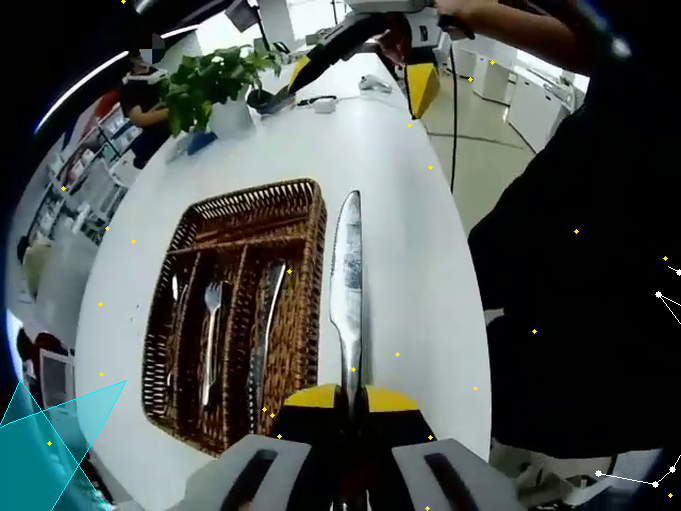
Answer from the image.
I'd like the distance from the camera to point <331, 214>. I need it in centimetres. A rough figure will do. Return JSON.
{"estimate_cm": 31}

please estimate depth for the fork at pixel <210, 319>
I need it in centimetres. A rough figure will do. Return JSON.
{"estimate_cm": 26}

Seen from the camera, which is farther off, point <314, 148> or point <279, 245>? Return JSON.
{"estimate": "point <314, 148>"}

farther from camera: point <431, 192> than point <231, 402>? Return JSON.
{"estimate": true}

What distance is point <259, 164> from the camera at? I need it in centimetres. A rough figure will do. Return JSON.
{"estimate_cm": 40}

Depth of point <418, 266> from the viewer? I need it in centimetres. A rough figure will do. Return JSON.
{"estimate_cm": 27}

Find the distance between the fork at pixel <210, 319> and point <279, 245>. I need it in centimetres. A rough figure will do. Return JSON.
{"estimate_cm": 14}

